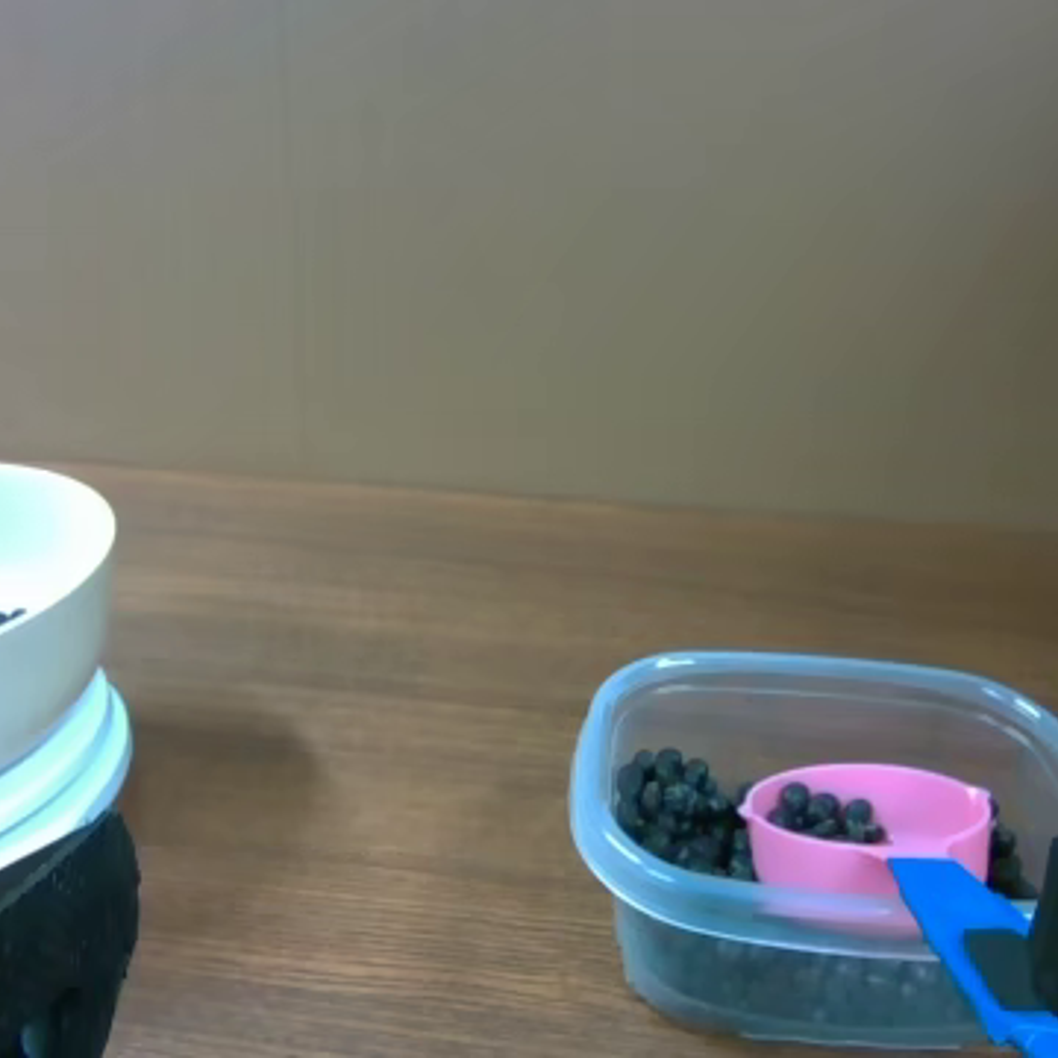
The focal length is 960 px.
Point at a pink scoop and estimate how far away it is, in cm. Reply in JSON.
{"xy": [927, 806], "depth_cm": 31.9}
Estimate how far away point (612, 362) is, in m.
0.600
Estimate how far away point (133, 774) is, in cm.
37.4
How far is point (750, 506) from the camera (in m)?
0.637
